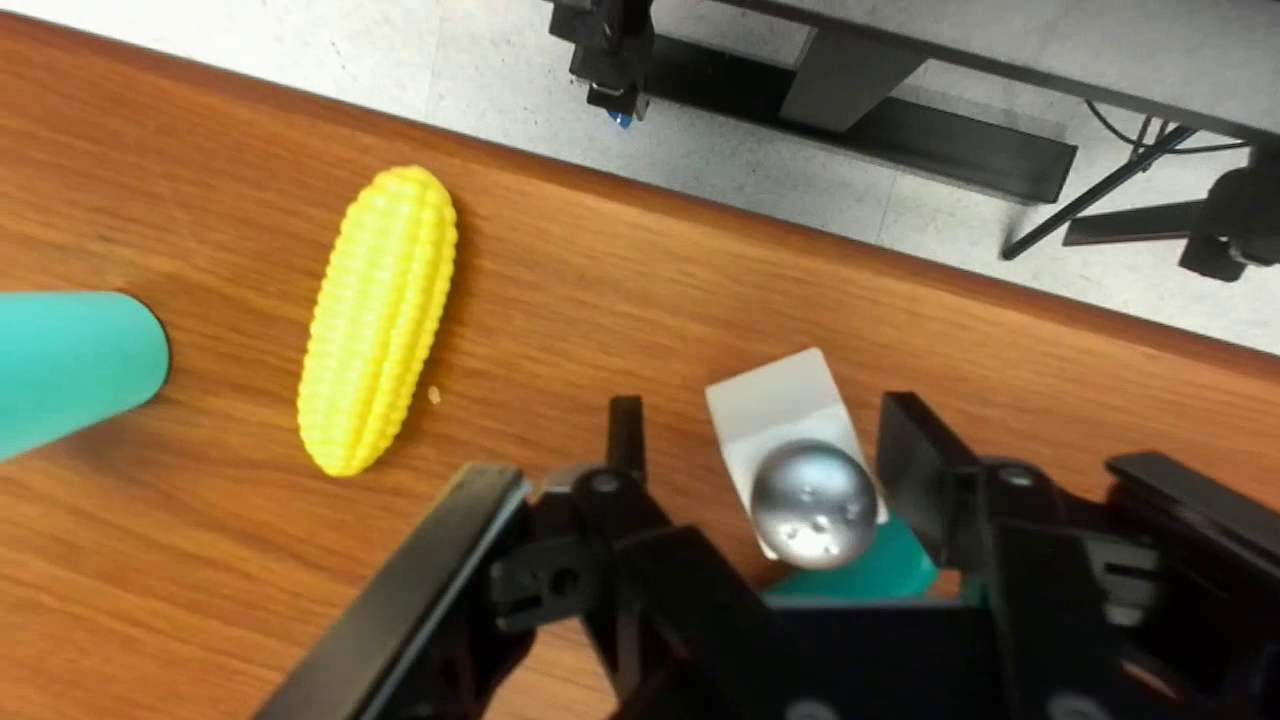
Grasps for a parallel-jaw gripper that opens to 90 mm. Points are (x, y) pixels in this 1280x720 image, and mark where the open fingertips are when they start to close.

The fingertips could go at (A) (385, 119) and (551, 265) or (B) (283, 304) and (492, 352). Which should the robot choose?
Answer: B

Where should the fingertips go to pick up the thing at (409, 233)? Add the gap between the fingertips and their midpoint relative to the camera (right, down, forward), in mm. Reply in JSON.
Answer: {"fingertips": [[305, 290], [468, 355]], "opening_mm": 55, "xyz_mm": [-79, -12, 226]}

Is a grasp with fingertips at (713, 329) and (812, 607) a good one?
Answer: Yes

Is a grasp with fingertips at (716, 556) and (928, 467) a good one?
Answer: Yes

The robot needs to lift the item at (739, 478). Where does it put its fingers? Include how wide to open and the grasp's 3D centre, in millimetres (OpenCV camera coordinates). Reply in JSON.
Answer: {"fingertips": [[684, 483], [899, 418]], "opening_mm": 51, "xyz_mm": [34, 20, 169]}

